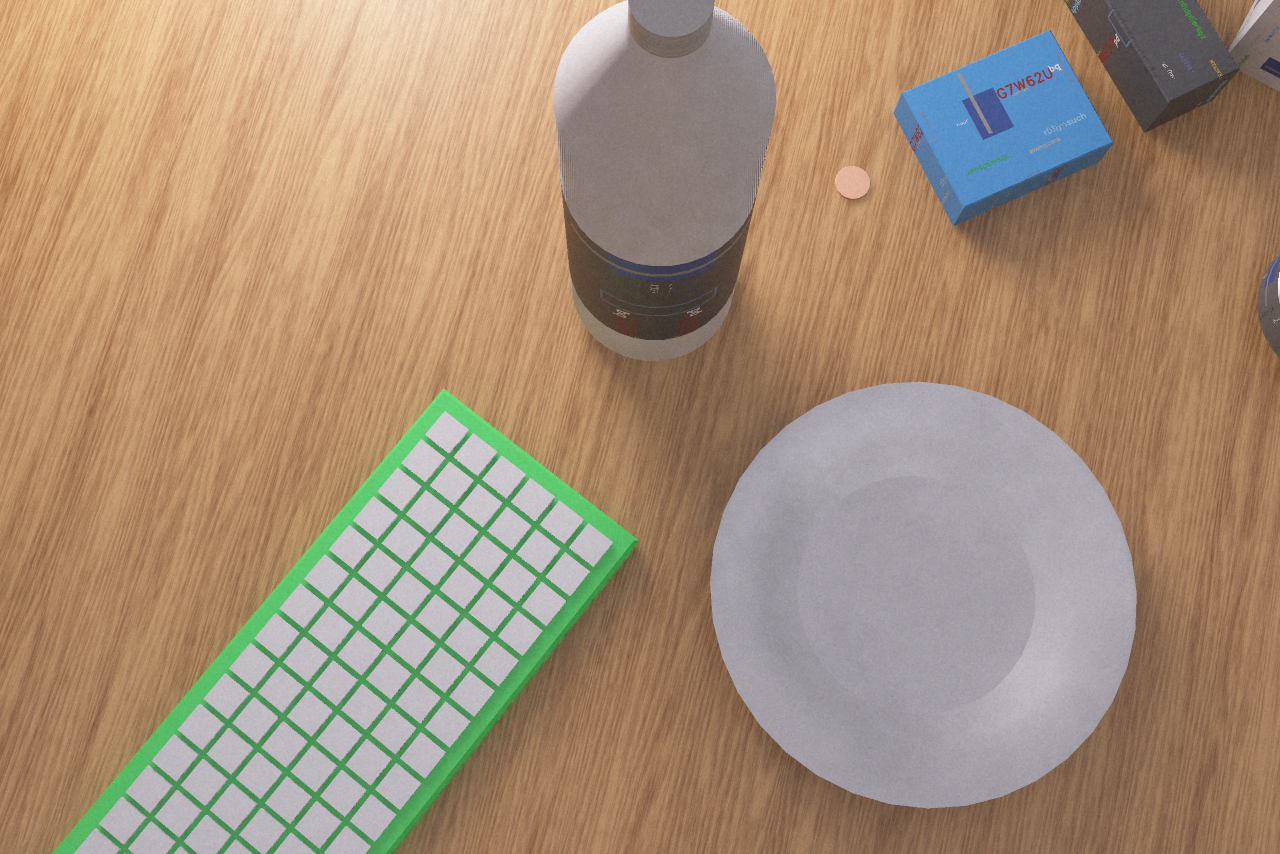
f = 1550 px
Between the coin at 852,183 and the spot at 1060,681, how far is it? Tell me briefly.
Looks like 28.7 cm.

Is the plate at 923,595 at less than 100 cm from the camera? (yes/no)
Yes

camera to the box at 1002,127 distance pls
Tell me briefly.
Somewhere near 82.8 cm.

Is the bottle at 660,169 nearer the camera than the coin at 852,183, or is it the reverse? Answer in a sentence.
I'd say the bottle.

At what distance from the camera does the spot at 827,705 appear? Answer in a sentence.
That's 77.7 cm.

Report the depth value at the spot at 609,341. Answer in a sentence.
Its depth is about 81.2 cm.

